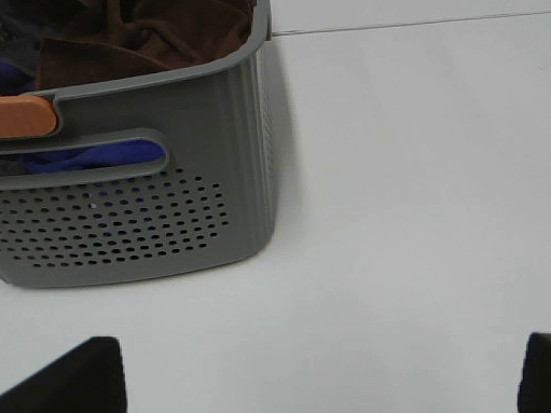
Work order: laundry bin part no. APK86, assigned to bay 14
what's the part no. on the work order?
APK86
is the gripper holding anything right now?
No, nothing is visible between the dark fingertips at the bottom corners.
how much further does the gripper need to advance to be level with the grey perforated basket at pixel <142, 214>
Approximately 0.253 metres
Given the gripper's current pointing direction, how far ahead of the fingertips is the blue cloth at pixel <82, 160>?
Approximately 0.229 metres
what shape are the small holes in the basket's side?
They're small and round or oval, laid out in rows.
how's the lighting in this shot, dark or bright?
Bright and fairly even
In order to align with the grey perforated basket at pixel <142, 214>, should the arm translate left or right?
Left
